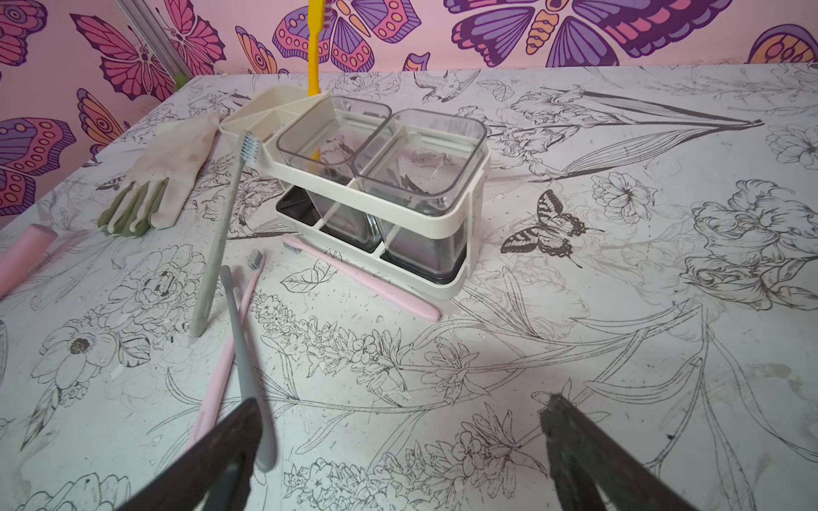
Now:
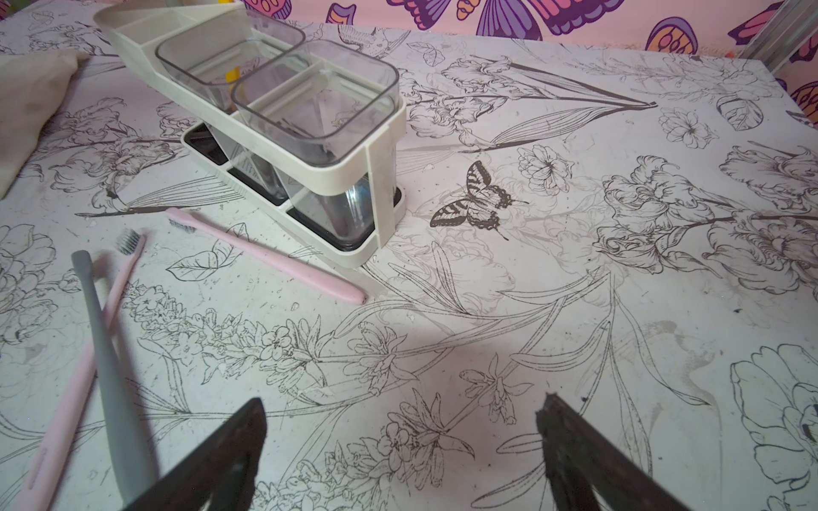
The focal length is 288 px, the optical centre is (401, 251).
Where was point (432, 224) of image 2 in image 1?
[503, 250]
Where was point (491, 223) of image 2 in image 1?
[563, 251]
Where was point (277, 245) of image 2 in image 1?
[365, 266]
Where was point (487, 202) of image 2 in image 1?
[558, 230]
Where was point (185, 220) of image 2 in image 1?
[294, 243]
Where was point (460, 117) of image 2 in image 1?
[530, 148]
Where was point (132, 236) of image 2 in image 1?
[258, 255]
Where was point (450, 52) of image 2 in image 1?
[520, 86]
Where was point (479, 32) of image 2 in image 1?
[550, 64]
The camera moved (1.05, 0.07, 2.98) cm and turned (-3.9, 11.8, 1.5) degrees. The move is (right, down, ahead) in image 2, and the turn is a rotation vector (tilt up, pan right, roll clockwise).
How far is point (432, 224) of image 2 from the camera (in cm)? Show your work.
In image 1: (503, 250)
Lens distortion: small
With the camera's turn undone = (503, 250) rotated by (3.9, -11.8, -1.5) degrees = (440, 229)
Shift in x = 440 - 432 = 8 px, too small to triangulate
Depth by eye: about 25.3 cm
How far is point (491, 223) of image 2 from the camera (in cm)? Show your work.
In image 1: (563, 251)
Lens distortion: small
With the camera's turn undone = (563, 251) rotated by (3.9, -11.8, -1.5) degrees = (492, 229)
Shift in y = 229 - 223 = 6 px, too small to triangulate
Depth by eye: about 25.3 cm
